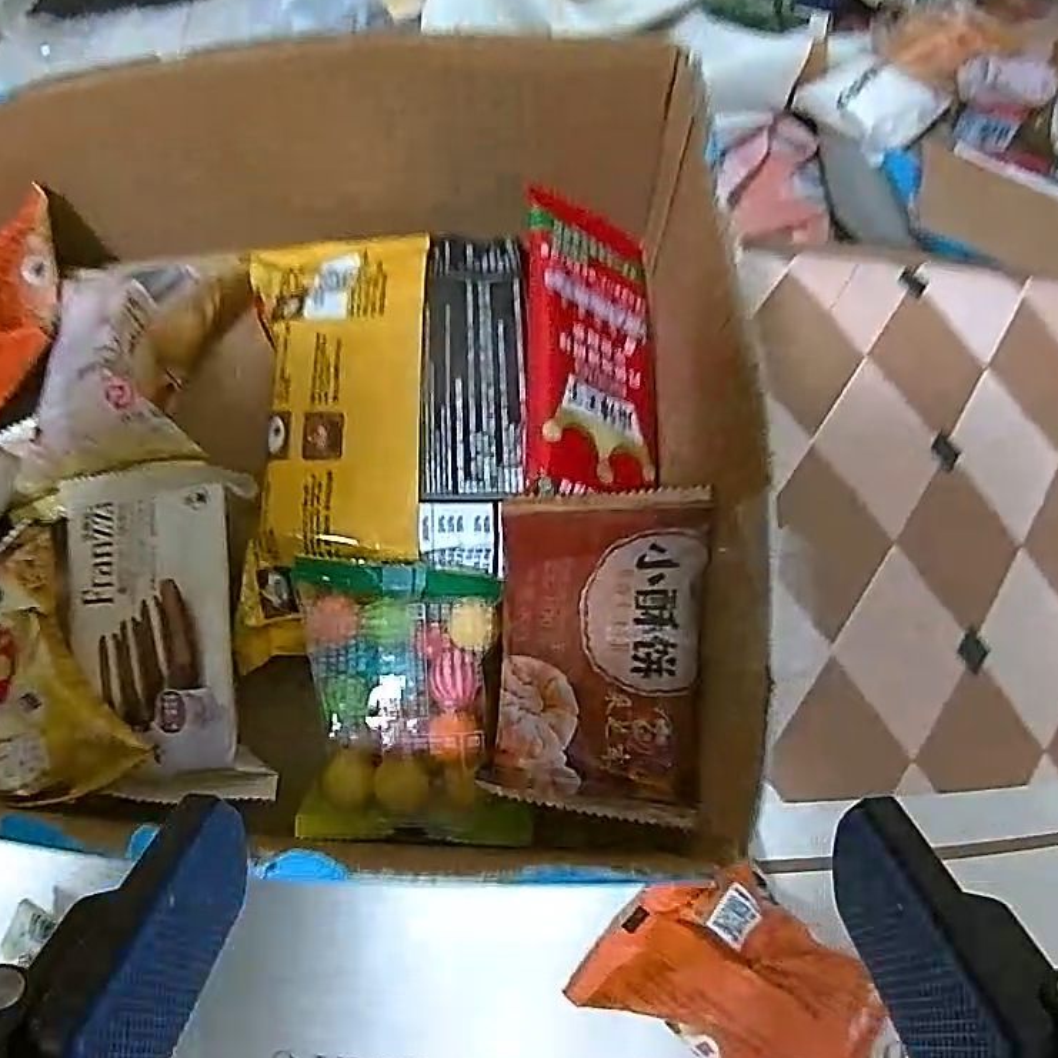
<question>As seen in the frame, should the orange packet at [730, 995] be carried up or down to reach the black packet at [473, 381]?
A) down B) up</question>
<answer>B</answer>
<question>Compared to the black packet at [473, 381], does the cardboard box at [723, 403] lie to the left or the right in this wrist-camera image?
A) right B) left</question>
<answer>A</answer>
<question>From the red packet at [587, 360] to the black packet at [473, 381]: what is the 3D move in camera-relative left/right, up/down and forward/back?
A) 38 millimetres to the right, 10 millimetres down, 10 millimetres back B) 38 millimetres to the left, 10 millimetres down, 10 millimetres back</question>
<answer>B</answer>
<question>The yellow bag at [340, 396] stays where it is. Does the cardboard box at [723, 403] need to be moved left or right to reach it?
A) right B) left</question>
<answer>B</answer>
